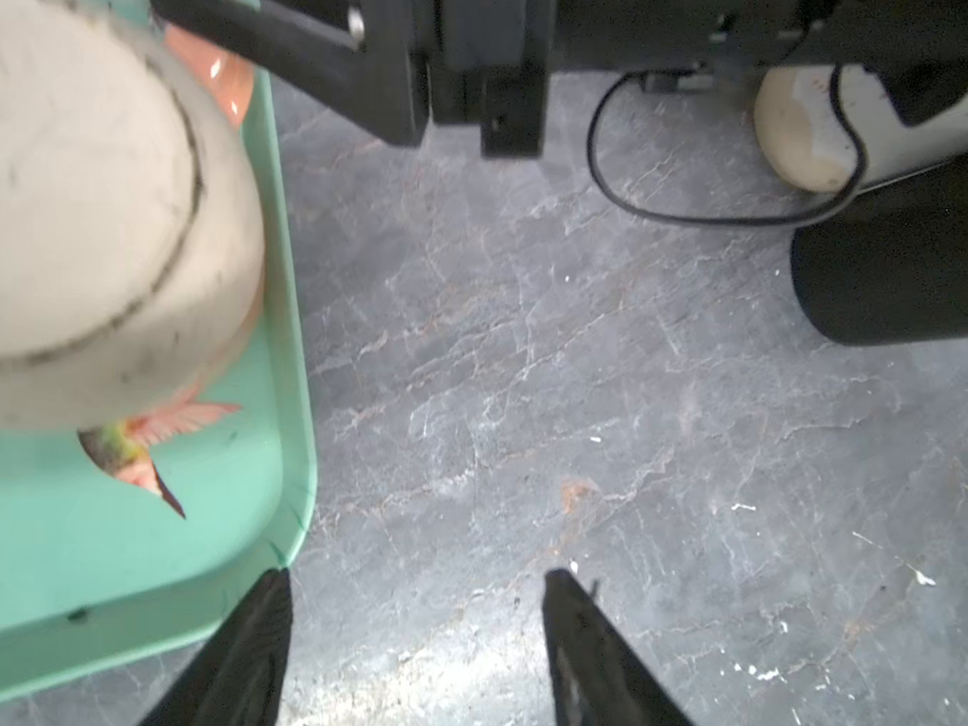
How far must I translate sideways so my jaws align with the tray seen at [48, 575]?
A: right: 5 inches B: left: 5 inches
B
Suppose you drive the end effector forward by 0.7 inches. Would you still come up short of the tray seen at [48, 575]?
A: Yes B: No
A
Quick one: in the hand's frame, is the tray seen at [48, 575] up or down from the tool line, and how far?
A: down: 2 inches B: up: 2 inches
A
